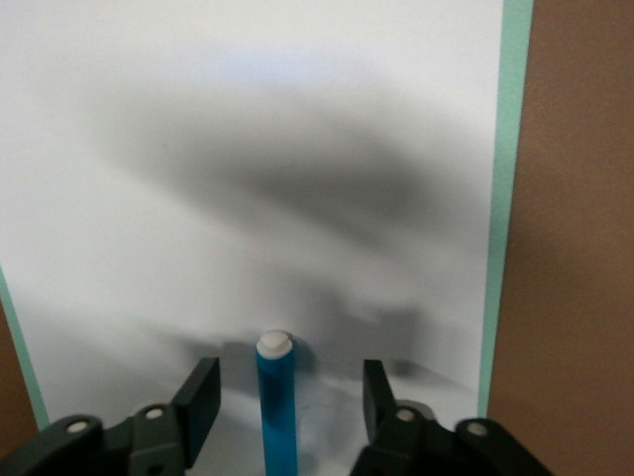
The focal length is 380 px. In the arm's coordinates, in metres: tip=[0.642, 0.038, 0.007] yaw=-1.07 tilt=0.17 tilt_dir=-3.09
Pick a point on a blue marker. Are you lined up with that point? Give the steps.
Blue marker: at (277, 417)
Going straight down, the gripper lands at: (294, 379)
Offset right in the image ~ -0.007 m
Offset up in the image ~ -0.015 m
Image right, in the arm's axes = (cos(yaw), sin(yaw)) = (cos(-1.07), sin(-1.07)) = (0.480, -0.877)
Image up, in the arm's axes = (-sin(yaw), cos(yaw)) = (0.877, 0.480)
Move = offset right * image right + offset up * image up = -0.007 * (0.480, -0.877) + (-0.015) * (0.877, 0.480) = (-0.017, -0.001) m
Goal = tip + move = (0.642, 0.038) + (-0.017, -0.001) = (0.625, 0.037) m
Distance to move = sqrt((-0.017)**2 + (-0.001)**2) = 0.017 m
Lined up (within 0.02 m)? 0.017 < 0.02, so yes
